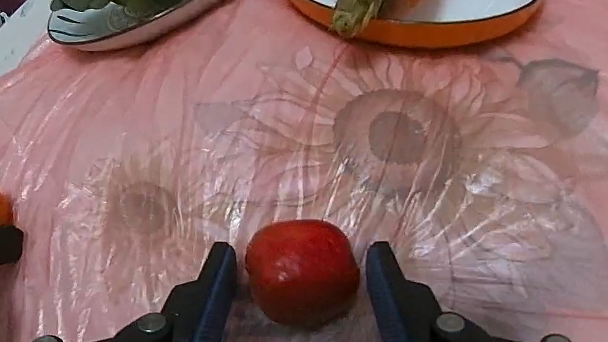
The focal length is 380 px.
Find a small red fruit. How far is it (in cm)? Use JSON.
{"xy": [301, 272], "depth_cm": 9.9}
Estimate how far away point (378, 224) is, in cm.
12.6
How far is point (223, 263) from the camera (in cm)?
10.6
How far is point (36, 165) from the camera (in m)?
0.170
